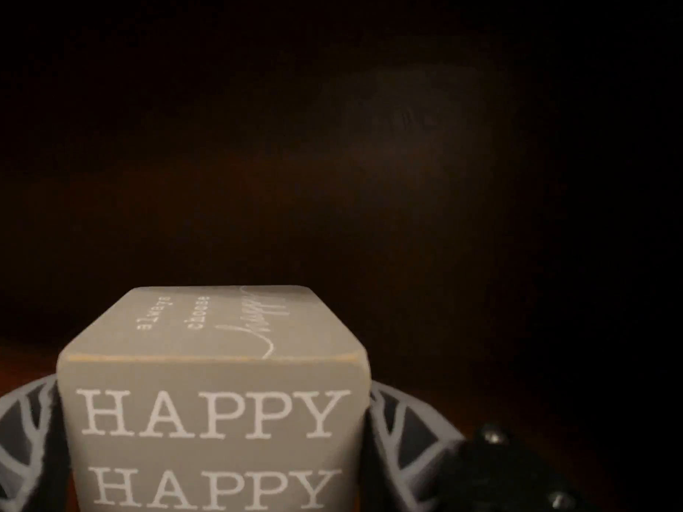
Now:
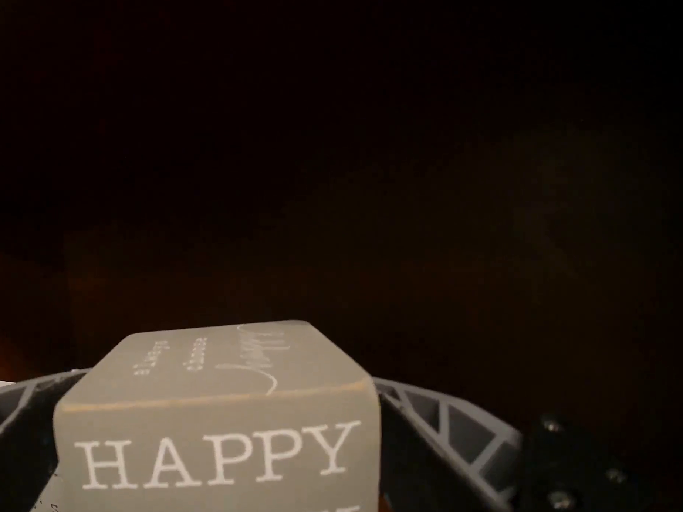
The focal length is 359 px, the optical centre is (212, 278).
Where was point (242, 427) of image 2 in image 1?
moved
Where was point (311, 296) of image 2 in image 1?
[54, 208]
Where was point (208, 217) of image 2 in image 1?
out of view
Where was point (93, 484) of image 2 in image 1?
moved
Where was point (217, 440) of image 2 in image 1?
moved
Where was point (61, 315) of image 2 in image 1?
out of view
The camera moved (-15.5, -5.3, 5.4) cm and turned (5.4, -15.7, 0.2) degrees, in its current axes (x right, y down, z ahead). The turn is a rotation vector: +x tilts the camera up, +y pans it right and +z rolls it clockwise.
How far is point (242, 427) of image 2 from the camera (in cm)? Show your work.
In image 1: it moved, so can't triangulate
Depth ≈ 7.3 cm
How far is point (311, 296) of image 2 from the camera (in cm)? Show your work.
In image 1: (54, 208)
Lens distortion: small
Without the rotation = (54, 208) rotated by (-5.4, 15.7, -0.2) degrees = (162, 247)
Parallax in x = 162 - 311 = -149 px
Pixels from centre = 162 - 212 = -50 px
Depth = (focal length * move right - pixels from centre * move ahead) / parallax = (359 * (-15.5) - (-50) * 5.4) / (-149) = (-5564.5 - (-270)) / (-149) = -5294.5 / (-149) = 35.5 cm
